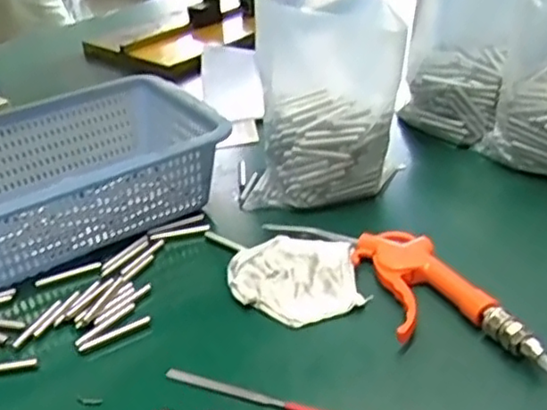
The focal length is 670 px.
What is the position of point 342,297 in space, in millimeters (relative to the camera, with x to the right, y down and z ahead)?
(56, 76, 547)

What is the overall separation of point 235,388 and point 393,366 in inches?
4.55

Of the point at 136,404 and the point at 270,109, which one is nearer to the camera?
the point at 136,404

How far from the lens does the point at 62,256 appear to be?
0.646 metres

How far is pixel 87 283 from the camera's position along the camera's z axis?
61.0 centimetres

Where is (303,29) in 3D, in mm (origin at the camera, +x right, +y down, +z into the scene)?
(29, -167, 637)

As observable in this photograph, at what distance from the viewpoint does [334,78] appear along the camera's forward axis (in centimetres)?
67.3

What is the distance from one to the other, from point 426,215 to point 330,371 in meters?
0.374

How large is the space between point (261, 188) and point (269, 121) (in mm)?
74

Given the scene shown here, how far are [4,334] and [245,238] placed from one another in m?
0.388

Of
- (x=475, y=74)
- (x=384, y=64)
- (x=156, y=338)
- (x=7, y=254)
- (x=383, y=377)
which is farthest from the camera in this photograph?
(x=475, y=74)

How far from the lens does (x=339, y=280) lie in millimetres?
570

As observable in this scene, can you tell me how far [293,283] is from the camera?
0.568m

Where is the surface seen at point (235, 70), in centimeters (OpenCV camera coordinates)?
(-6.4, -22.3, 110.9)

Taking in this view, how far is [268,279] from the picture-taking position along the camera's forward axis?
56.8 cm

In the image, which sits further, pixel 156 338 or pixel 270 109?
pixel 270 109

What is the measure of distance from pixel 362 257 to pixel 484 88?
0.933 ft

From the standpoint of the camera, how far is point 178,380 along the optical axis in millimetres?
497

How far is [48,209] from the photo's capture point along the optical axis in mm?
695

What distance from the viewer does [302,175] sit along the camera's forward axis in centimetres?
67.7

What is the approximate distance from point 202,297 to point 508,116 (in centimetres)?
36.9

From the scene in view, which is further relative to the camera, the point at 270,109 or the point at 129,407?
the point at 270,109

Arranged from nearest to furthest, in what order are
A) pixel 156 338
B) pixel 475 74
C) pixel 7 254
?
pixel 156 338 < pixel 7 254 < pixel 475 74
